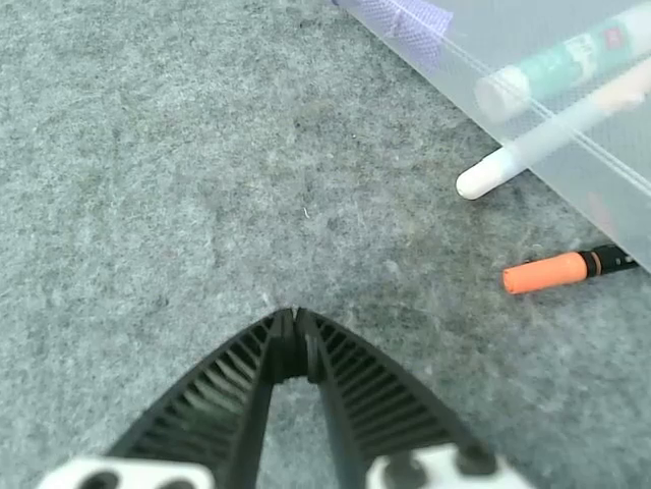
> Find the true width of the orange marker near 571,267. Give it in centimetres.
The orange marker near 571,267: about 1.0 centimetres.
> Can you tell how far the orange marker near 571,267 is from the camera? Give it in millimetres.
It's roughly 159 millimetres from the lens.
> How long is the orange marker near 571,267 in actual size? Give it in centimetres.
4.5 centimetres end to end.
